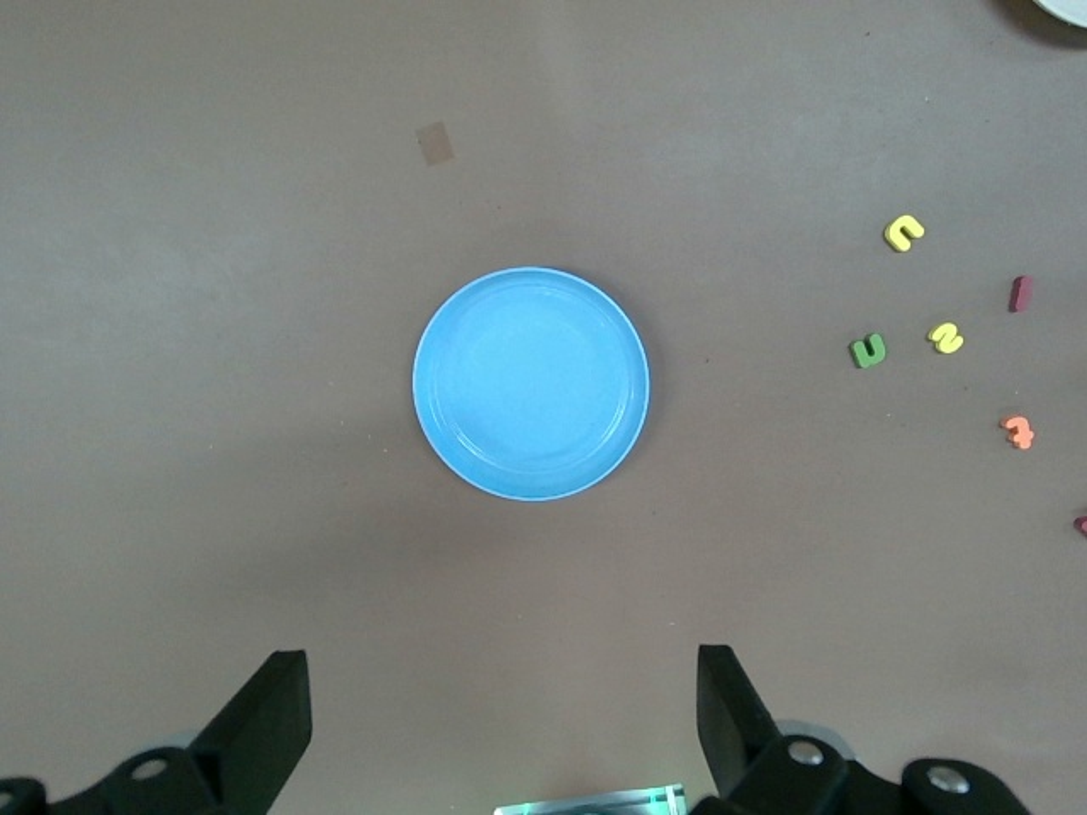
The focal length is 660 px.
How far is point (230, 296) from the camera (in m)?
0.569
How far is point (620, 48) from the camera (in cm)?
50.8
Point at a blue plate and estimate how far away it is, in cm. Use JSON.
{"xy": [530, 382], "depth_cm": 56.7}
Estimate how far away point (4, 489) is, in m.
0.623
